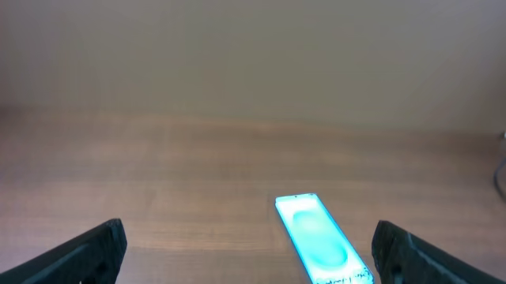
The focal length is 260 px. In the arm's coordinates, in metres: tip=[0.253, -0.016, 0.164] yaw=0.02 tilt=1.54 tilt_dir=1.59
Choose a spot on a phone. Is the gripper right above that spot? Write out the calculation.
Phone: at (334, 265)
Going straight down, the gripper lands: below the image
Gap right in the image ≈ 0.110 m
Gap up in the image ≈ 0.120 m
Image right, in the arm's axes = (cos(yaw), sin(yaw)) = (cos(0.02), sin(0.02)) = (1.000, 0.020)
Image up, in the arm's axes = (-sin(yaw), cos(yaw)) = (-0.020, 1.000)
Move = gap right * image right + gap up * image up = 0.110 * (1.000, 0.020) + 0.120 * (-0.020, 1.000) = (0.108, 0.122) m
New position = tip + move = (0.253, -0.016) + (0.108, 0.122) = (0.361, 0.106) m
Distance to move = sqrt(0.108^2 + 0.122^2) = 0.163 m
Lined up (within 0.02 m)? 0.163 >= 0.02, so no
